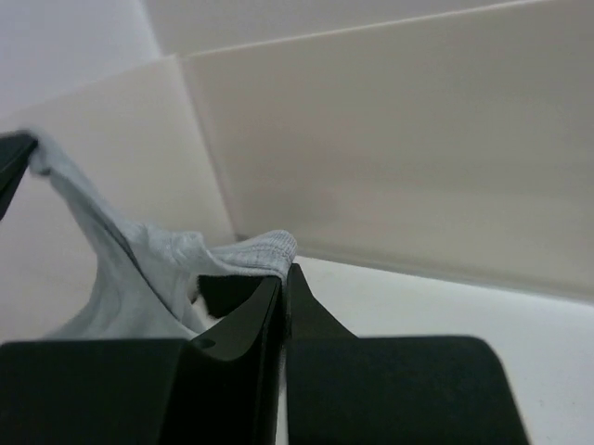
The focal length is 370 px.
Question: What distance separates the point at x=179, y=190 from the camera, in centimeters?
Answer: Approx. 91.5 cm

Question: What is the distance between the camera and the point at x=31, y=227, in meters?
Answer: Approx. 0.635 m

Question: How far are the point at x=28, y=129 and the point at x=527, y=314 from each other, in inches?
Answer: Approx. 38.4 in

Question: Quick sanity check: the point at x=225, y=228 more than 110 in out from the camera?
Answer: No

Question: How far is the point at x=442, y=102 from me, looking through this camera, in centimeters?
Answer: Approx. 64.7 cm

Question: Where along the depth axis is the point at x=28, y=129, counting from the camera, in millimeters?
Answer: Approx. 606 mm

